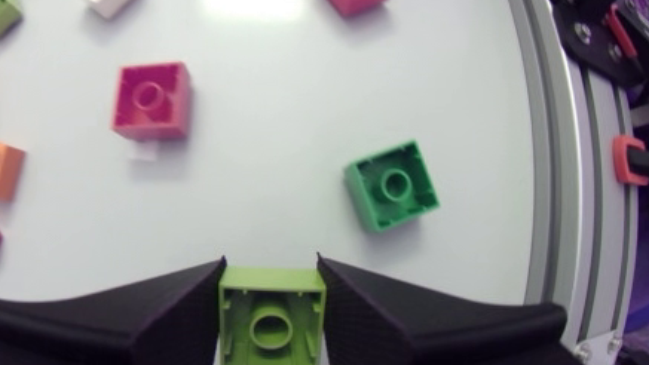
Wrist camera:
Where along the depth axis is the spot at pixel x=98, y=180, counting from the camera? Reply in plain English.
The spot at pixel x=98, y=180 appears at a camera distance of 140mm.
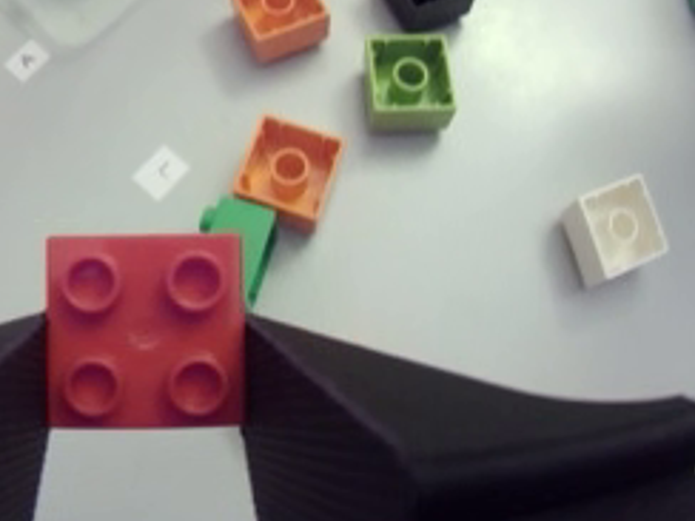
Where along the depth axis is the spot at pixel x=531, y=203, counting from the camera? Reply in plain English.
The spot at pixel x=531, y=203 appears at a camera distance of 250mm.
